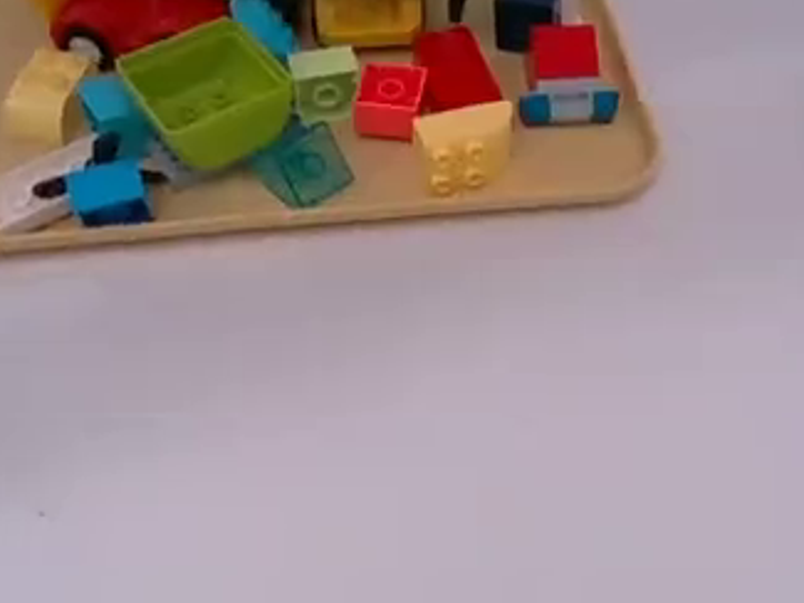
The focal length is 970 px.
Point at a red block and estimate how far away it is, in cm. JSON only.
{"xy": [389, 100], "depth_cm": 46.9}
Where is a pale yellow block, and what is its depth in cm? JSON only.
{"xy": [463, 147], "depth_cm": 44.3}
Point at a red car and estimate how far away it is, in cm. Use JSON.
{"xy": [134, 6], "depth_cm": 51.0}
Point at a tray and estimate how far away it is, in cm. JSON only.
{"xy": [228, 218], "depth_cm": 44.2}
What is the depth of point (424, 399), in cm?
39.6
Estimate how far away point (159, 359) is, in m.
0.411
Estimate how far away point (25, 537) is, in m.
0.364
